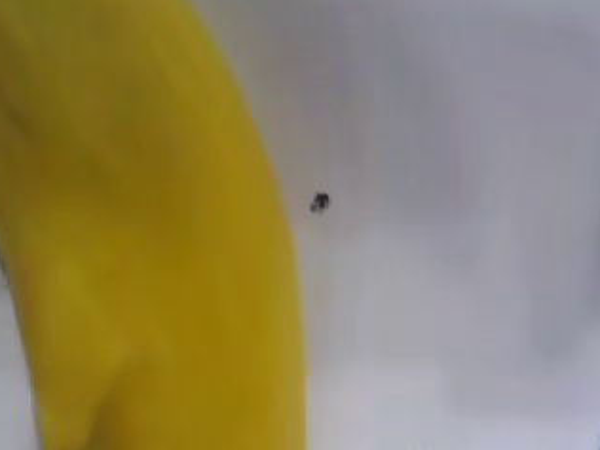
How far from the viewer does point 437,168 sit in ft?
0.465

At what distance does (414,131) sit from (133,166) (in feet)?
0.155

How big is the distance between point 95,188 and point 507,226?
2.47 inches

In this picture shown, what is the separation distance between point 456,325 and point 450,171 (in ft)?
0.075

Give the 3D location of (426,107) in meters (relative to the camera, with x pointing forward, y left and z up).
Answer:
(0.141, -0.018, 0.017)

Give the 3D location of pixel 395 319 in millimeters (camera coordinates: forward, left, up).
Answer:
(145, -14, -14)

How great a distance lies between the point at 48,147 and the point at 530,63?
7.0cm

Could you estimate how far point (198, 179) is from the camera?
0.375ft

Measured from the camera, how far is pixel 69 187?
11.0cm

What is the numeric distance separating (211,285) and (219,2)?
45 millimetres

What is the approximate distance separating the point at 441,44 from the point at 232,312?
51mm

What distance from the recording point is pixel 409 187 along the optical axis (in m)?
0.142

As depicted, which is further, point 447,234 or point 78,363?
point 447,234

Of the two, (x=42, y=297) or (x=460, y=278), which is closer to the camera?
(x=42, y=297)

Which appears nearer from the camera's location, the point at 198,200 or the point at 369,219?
the point at 198,200

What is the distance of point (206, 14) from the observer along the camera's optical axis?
138mm

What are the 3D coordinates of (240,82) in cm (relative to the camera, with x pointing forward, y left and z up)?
(13.9, 0.9, 2.1)

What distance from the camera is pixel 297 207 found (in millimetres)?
142

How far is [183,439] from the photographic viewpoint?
114mm

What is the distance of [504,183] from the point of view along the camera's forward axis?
142 millimetres

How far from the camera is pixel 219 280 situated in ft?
0.380
